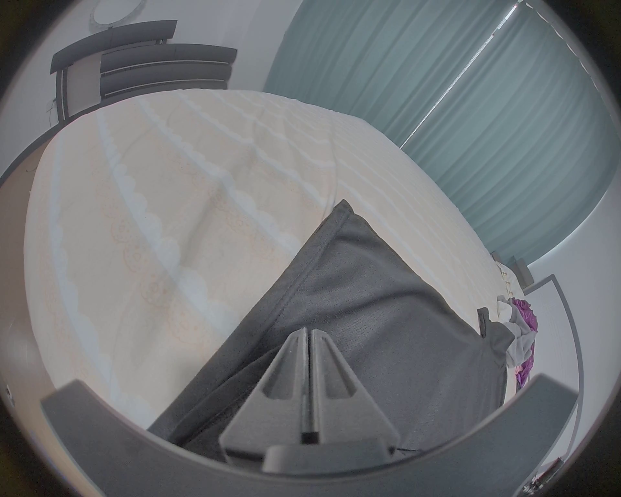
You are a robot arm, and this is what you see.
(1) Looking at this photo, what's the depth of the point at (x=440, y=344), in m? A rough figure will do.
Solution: 0.15 metres
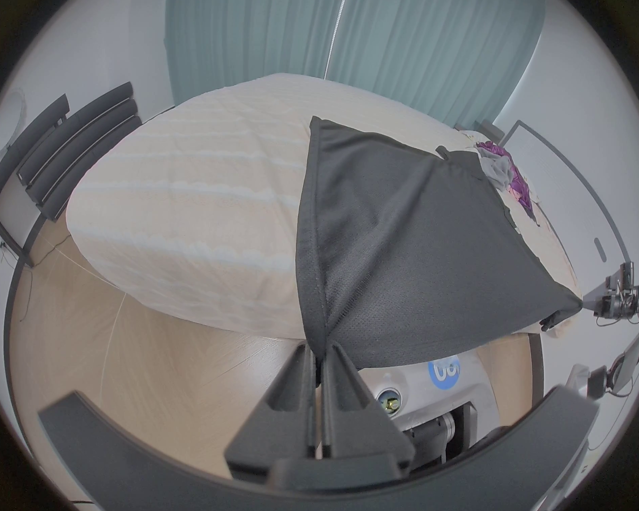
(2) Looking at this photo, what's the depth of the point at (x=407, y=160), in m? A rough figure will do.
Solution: 0.30 metres
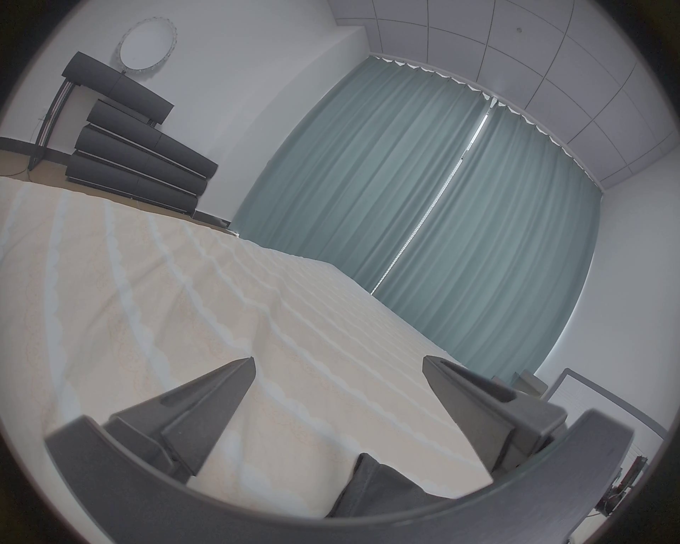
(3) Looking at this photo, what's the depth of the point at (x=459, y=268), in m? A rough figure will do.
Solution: 1.21 metres
